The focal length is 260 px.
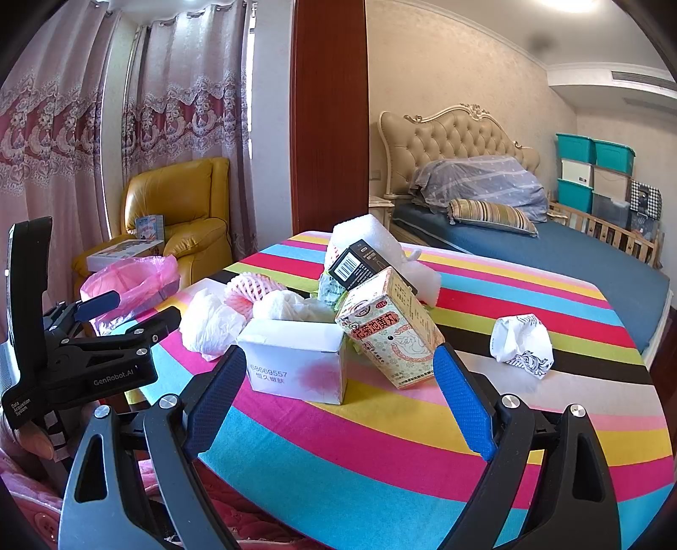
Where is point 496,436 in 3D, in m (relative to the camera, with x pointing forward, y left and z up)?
(0.061, -0.050, -0.050)

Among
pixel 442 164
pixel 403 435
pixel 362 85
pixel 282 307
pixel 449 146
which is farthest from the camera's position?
pixel 449 146

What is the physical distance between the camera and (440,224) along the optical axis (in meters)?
1.453

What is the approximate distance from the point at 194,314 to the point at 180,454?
0.764 ft

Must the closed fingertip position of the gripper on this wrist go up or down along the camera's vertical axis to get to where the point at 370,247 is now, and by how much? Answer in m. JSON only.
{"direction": "up", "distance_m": 0.069}

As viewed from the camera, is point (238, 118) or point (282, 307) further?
point (238, 118)

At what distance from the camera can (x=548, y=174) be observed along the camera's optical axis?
2.320 meters

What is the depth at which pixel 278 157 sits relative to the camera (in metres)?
1.505

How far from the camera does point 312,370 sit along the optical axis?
19.8 cm

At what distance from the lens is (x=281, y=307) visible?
223mm

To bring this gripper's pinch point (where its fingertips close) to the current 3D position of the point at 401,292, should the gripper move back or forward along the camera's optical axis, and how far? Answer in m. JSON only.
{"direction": "forward", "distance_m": 0.076}

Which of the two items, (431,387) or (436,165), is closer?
(431,387)

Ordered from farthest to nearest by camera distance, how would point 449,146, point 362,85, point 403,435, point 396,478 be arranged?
point 449,146, point 362,85, point 403,435, point 396,478

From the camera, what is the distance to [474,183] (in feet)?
5.271

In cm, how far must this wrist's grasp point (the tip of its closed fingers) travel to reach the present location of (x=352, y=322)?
7.1

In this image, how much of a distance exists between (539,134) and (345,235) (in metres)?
3.475

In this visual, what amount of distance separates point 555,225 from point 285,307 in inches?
93.37

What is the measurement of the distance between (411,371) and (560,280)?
18.32 inches

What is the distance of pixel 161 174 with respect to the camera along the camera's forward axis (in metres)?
1.326

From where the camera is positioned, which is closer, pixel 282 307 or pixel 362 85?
pixel 282 307

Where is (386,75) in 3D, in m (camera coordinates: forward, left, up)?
(1.674, -0.382, 1.722)

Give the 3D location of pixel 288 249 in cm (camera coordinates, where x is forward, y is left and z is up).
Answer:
(59.9, 12.1, 7.0)

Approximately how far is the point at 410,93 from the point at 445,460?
7.955 ft

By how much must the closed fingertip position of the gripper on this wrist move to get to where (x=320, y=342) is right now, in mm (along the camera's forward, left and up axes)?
(66, 16, -11)

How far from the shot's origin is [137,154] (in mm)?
1385

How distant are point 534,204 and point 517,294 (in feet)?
6.343

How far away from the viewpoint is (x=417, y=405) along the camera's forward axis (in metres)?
0.208
